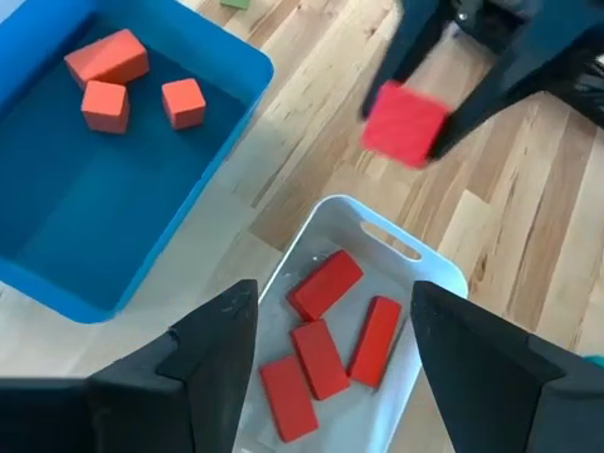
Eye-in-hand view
> Say the depth of the point at (220, 232).
~36.1 centimetres
> how far away is the point at (287, 215) from the camera in this shot
~38.1 centimetres
> Please tell me whether the point at (548, 44) or the point at (64, 261) is farther from the camera.
The point at (64, 261)
> Range to the point at (388, 238)?
~39.2 centimetres
> Give the depth of the point at (134, 110) relative to the camera.
~37.1 centimetres
> How far into the scene is the point at (171, 360), counting from the camera?
~6.4 centimetres
> From the point at (64, 261), how far is the point at (134, 110)?
~14.6 centimetres
> Let me check the distance from the point at (220, 232) to the point at (171, 360).
~30.2 centimetres
